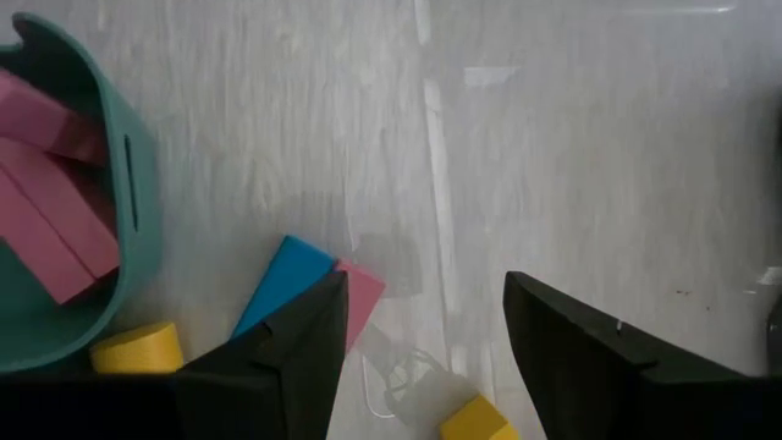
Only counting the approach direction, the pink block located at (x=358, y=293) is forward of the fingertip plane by 0.067 meters.
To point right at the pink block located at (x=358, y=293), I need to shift 0.026 meters left and 0.042 meters down.
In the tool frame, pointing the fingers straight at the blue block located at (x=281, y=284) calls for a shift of 0.059 meters left and 0.033 meters down.
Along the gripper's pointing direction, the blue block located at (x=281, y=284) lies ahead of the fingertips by 0.059 meters.
